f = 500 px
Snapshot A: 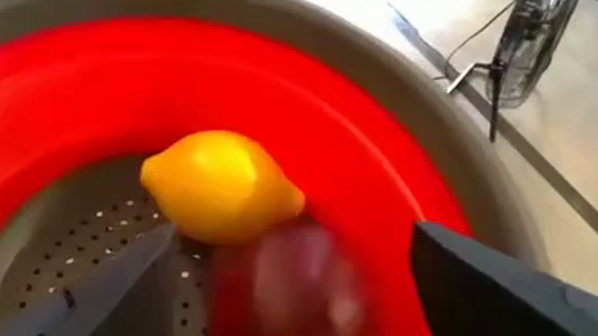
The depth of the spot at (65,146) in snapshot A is 18.3 cm.
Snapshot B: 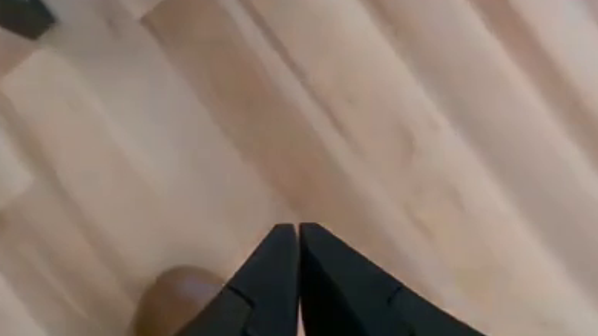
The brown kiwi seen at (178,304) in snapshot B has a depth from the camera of 22.1 cm.
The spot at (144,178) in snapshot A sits 18.2 cm from the camera.
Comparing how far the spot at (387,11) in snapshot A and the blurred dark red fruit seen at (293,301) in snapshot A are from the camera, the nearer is the blurred dark red fruit seen at (293,301) in snapshot A.
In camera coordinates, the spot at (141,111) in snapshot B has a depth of 23.8 cm.
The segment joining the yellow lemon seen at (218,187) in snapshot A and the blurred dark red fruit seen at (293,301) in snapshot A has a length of 4.6 cm.
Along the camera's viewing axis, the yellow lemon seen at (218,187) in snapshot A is 17.2 cm out.
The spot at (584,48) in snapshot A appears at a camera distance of 222.6 cm.
